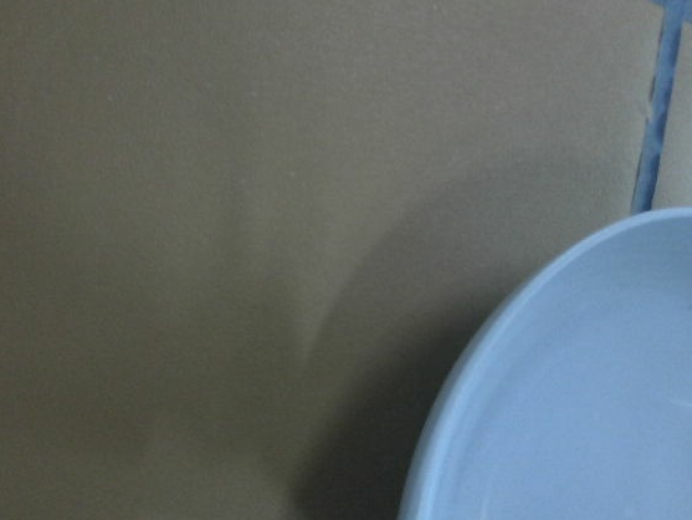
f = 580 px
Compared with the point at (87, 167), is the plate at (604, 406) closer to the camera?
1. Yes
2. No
2. No

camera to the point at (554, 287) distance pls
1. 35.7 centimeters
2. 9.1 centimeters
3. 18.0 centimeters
3. 18.0 centimeters

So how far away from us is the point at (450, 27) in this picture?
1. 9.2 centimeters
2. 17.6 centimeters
2. 17.6 centimeters

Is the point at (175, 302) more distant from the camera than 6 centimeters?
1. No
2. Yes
2. Yes

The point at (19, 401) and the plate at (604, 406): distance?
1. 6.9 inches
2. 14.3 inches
1. 6.9 inches

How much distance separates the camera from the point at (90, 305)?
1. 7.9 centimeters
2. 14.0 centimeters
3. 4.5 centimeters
2. 14.0 centimeters

